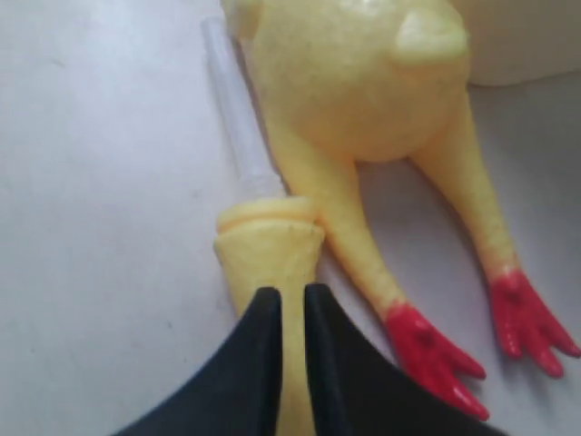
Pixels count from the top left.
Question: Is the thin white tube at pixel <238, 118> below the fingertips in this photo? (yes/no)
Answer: No.

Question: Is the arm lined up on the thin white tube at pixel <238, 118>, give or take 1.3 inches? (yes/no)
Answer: no

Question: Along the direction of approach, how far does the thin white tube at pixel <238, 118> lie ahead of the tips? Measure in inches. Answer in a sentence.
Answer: Looking down the gripper's axis, the fingertips are behind the thin white tube at pixel <238, 118> by 4 inches.

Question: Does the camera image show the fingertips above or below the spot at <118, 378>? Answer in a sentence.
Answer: In the camera image, the fingertips are above the spot at <118, 378>.

